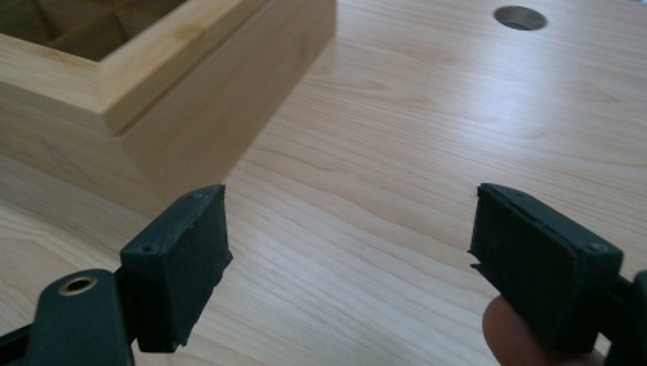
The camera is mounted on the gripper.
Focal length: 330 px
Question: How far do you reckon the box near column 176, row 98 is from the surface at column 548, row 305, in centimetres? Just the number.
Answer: 15.1

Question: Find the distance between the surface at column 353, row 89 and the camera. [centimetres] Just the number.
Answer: 25.9

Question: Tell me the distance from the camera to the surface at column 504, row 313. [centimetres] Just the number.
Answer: 8.0

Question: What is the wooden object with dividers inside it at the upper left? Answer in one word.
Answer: Box

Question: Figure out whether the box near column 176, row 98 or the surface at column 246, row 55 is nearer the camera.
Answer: box near column 176, row 98

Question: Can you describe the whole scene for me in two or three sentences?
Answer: A light wood-grain surface fills most of the view, with a wooden box divided into compartments at the upper left and a round hole near the upper right. Two dark gripper fingers reach in from the lower left and lower right with nothing held between them. A human fingertip is visible beside the right-hand gripper finger.

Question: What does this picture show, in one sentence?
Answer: It shows an open, empty gripper with two dark fingers above a light wood-grain surface, near a compartmented wooden box.

